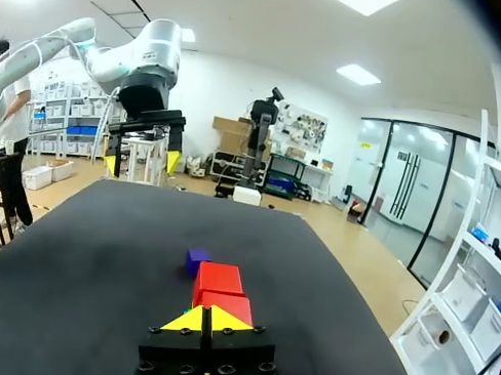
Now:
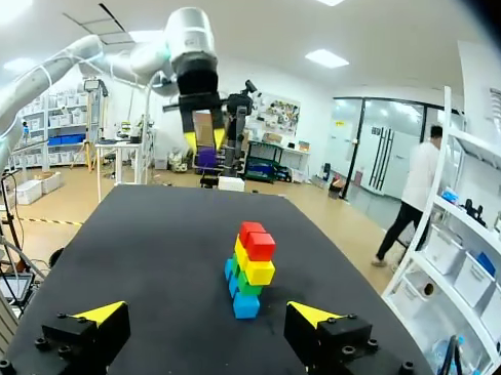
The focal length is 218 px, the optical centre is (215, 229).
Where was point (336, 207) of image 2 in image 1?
[353, 232]
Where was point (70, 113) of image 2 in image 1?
[92, 104]
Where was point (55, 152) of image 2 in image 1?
[74, 141]
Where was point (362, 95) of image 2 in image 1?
[392, 118]
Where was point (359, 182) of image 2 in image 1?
[379, 209]
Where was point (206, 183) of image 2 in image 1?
[221, 192]
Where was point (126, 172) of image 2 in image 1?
[141, 171]
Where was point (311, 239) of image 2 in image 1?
[328, 280]
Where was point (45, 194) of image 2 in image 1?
[55, 181]
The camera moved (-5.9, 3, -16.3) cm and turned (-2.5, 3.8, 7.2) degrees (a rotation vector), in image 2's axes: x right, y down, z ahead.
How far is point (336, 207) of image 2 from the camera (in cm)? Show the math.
Match in image 1: (353, 232)
Lens distortion: too large to triangulate
Depth ≈ 340.7 cm
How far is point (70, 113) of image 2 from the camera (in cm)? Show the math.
Match in image 1: (92, 104)
Lens distortion: too large to triangulate
Depth ≈ 316.4 cm
